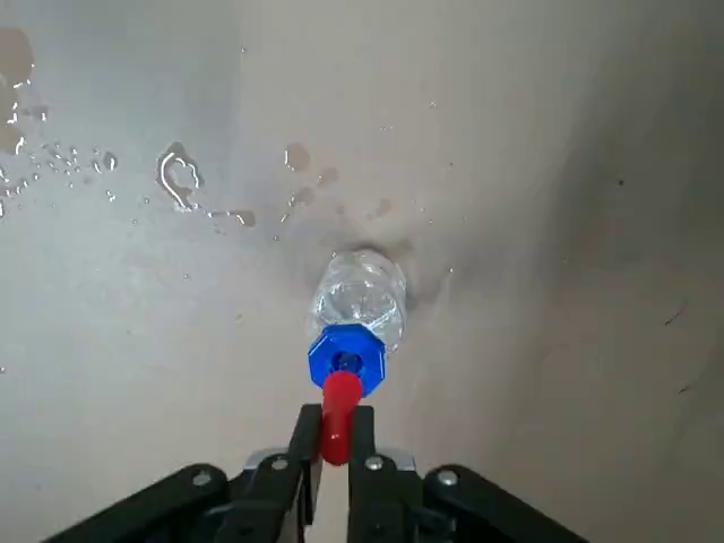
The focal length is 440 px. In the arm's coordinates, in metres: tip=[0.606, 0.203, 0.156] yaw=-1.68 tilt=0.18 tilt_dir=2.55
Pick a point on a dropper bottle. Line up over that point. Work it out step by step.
Dropper bottle: pixel (359, 296)
Spot straight below the gripper: (351, 376)
Error right in the image ≈ -0.002 m
Error up in the image ≈ 0.018 m
Image right, in the arm's axes = (cos(yaw), sin(yaw)) = (cos(-1.68), sin(-1.68)) = (-0.109, -0.994)
Image up, in the arm's axes = (-sin(yaw), cos(yaw)) = (0.994, -0.109)
Move = error right × image right + error up × image up = -0.002 × (-0.109, -0.994) + 0.018 × (0.994, -0.109) = (0.018, 0.000) m
Target = tip + move = (0.606, 0.203) + (0.018, 0.000) = (0.624, 0.203) m
Distance to move = √(0.018² + 0.000²) = 0.018 m
Lined up to begin with (within 0.02 m)? 0.018 < 0.02, so yes
